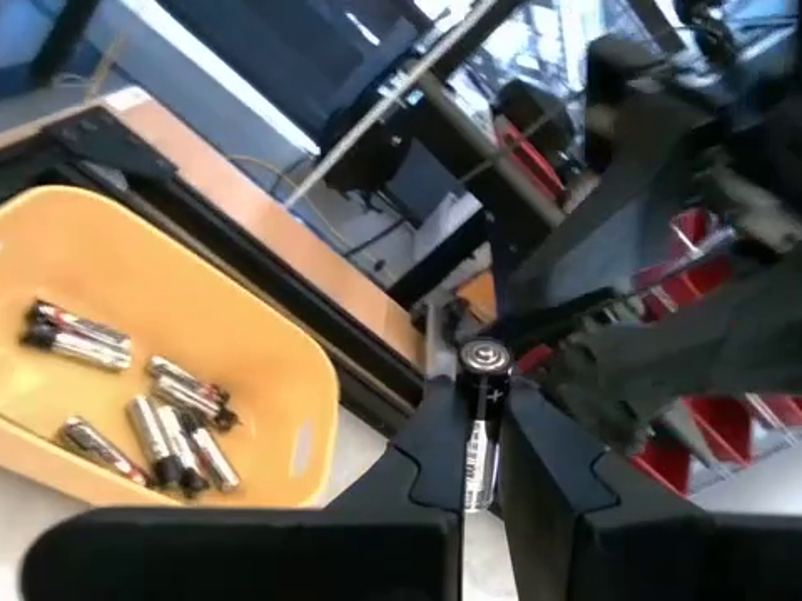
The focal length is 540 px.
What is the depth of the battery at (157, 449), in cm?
25.9
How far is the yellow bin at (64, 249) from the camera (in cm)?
23.6
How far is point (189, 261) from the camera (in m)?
0.27
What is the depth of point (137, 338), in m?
0.28
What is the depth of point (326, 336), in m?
0.40
